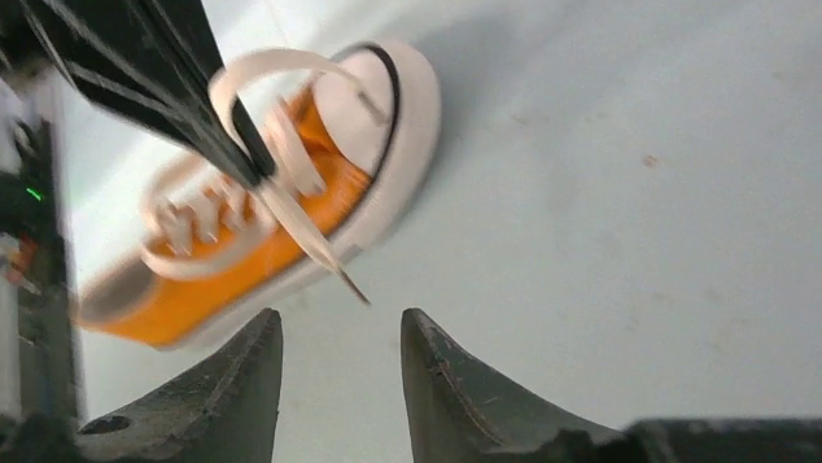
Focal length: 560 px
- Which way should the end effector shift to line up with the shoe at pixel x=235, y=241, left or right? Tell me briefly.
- Aligning the TCP with the shoe at pixel x=235, y=241 requires a shift to the left.
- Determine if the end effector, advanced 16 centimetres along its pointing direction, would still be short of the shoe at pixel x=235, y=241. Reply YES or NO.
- NO
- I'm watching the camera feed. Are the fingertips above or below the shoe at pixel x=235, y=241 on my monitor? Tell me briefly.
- In the picture, the fingertips are below the shoe at pixel x=235, y=241.
